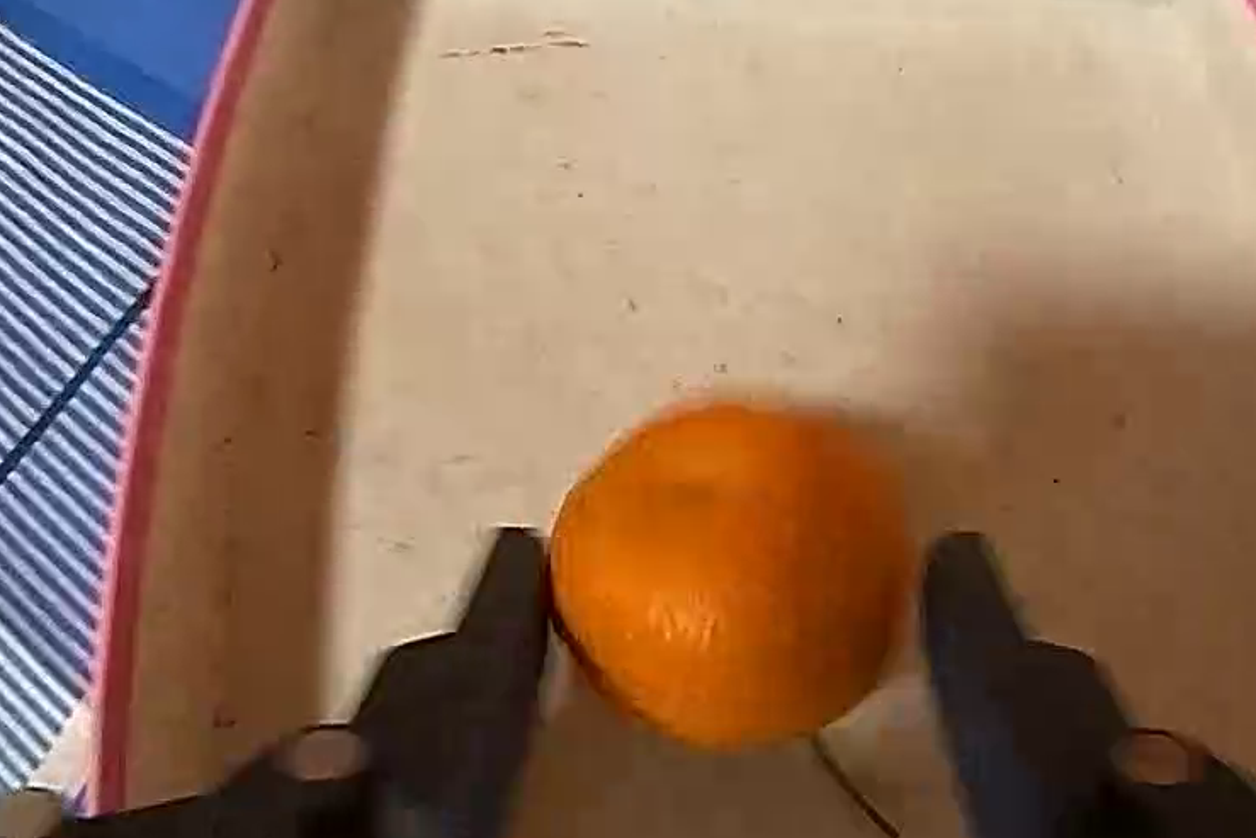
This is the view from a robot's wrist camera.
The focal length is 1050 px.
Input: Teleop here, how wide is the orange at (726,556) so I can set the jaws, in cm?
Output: About 3.7 cm.
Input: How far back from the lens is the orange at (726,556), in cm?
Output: Depth: 10.0 cm.
